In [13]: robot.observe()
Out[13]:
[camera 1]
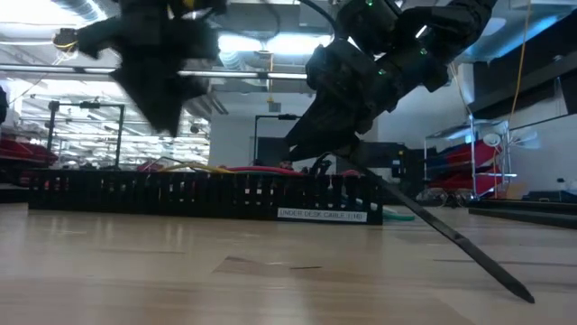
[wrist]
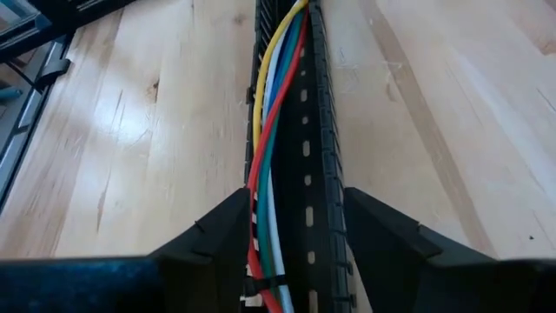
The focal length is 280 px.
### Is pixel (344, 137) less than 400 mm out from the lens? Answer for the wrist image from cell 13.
yes

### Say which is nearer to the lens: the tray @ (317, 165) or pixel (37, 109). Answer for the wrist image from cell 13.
the tray @ (317, 165)

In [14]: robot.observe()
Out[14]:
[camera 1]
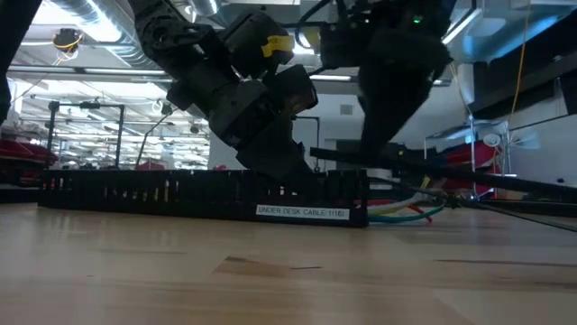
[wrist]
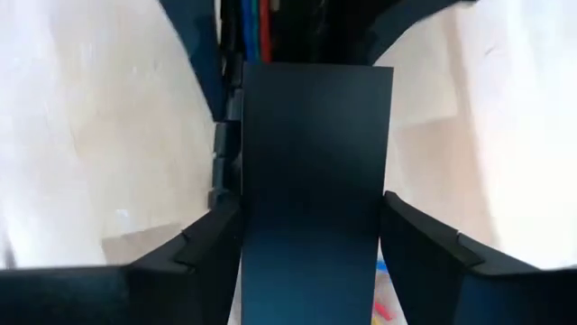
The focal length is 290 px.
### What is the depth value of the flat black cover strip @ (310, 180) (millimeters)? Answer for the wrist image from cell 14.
99 mm

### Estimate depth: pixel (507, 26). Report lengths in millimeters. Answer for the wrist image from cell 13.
201 mm

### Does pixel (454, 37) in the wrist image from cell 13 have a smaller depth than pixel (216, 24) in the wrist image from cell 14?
no

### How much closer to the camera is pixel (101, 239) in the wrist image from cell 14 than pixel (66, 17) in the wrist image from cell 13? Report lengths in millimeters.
276 mm

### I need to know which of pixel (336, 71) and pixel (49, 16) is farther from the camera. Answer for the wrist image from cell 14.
pixel (49, 16)

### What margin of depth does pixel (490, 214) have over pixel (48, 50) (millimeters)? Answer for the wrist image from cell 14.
25 mm

